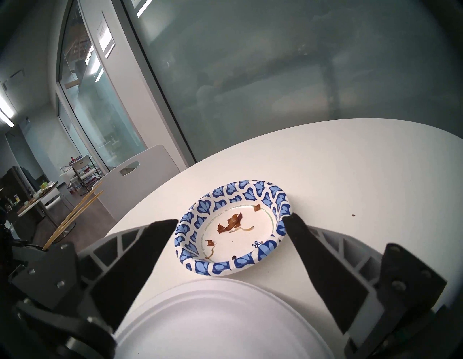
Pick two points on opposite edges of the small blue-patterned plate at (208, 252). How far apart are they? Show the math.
Actual size ≈ 17.1 cm
Edge pixels: (177, 255), (287, 200)
Size in pixels = √((287 - 177)² + (255 - 200)²) = 123 px
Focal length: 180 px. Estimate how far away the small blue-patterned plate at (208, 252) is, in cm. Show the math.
Distance from the camera = focal length · actual size / size in pixels = 180 · 17.1 / 123 = 25.0 cm
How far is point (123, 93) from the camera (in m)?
1.228
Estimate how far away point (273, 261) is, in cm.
21.8
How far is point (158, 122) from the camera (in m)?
1.146
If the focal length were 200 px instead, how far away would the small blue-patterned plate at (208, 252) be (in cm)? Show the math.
Distance from the camera = focal length · actual size / size in pixels = 200 · 17.1 / 123 = 27.8 cm
